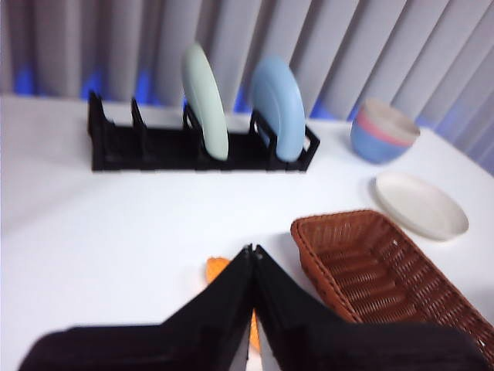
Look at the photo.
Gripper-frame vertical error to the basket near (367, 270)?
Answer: 222 mm down
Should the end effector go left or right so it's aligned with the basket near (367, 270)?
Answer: right
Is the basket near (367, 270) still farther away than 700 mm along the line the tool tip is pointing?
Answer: no
